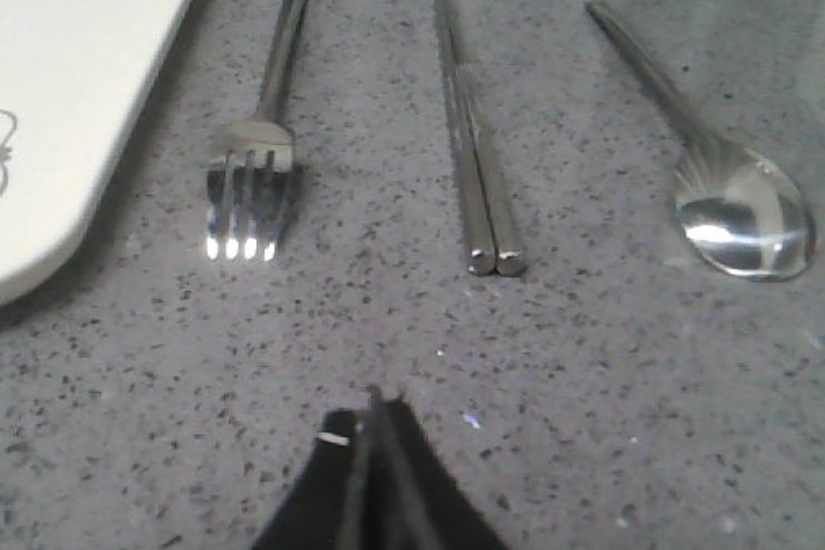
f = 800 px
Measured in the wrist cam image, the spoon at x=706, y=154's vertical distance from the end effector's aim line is nine millimetres up.
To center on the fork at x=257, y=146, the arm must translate left.
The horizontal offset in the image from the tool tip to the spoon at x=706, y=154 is one hundred six millimetres to the right.
